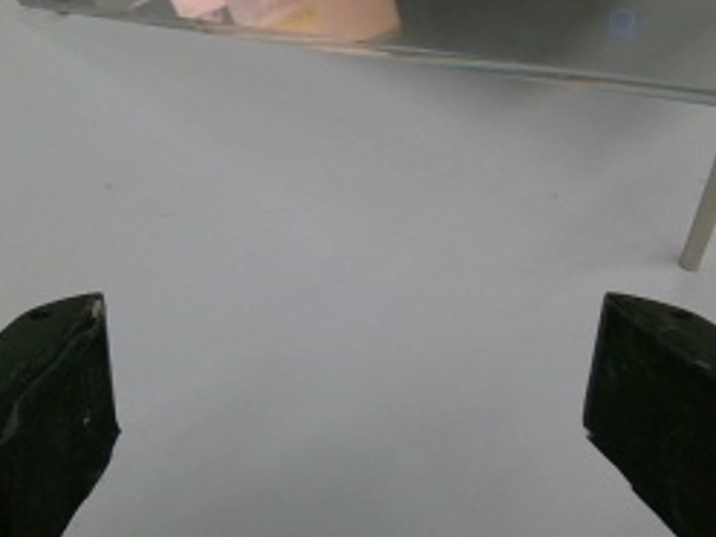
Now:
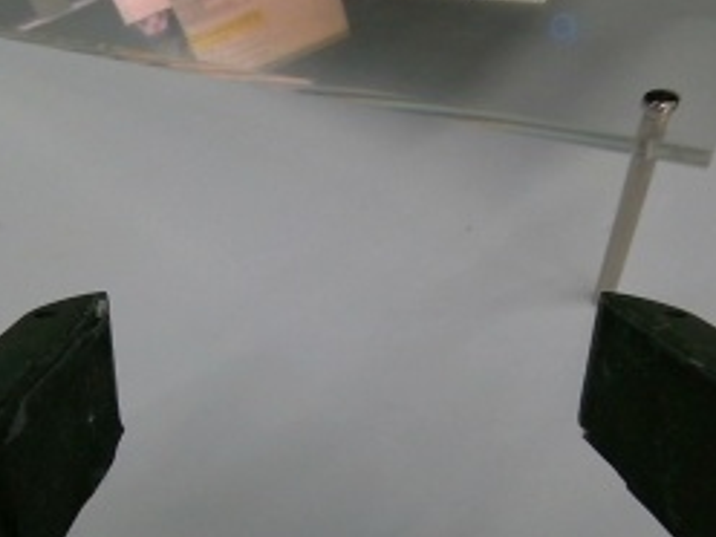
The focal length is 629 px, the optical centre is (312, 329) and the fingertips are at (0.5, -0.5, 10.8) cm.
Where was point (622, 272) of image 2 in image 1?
[711, 236]
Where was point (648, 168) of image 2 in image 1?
out of view
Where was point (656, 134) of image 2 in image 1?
out of view
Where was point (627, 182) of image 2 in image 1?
out of view
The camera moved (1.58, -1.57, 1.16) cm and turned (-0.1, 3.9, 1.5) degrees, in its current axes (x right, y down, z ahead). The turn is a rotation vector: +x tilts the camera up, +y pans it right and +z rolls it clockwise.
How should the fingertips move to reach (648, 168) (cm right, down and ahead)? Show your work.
Match in image 1: out of view, so can't triangulate
Depth ≈ 15.9 cm
Right of the camera = (x - centre x) · depth / focal length = (648 - 312) · 15.9 / 629 = 8.5 cm
Down from the camera = (y - centre y) · depth / focal length = (168 - 329) · 15.9 / 629 = -4.1 cm
From the fingertips = (right, down, depth) - fingertips = (8.5, -4.1, 15.9) - (0.5, -0.5, 10.8) = (8.0, -3.6, 5.1) cm
Would closing now pinch that exact spot? no
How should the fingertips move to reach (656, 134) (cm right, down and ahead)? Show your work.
Match in image 1: out of view, so can't triangulate
Depth ≈ 14.9 cm
Right of the camera = (x - centre x) · depth / focal length = (656 - 312) · 14.9 / 629 = 8.1 cm
Down from the camera = (y - centre y) · depth / focal length = (134 - 329) · 14.9 / 629 = -4.6 cm
From the fingertips = (right, down, depth) - fingertips = (8.1, -4.6, 14.9) - (0.5, -0.5, 10.8) = (7.6, -4.1, 4.1) cm
Would closing now pinch that exact spot? no
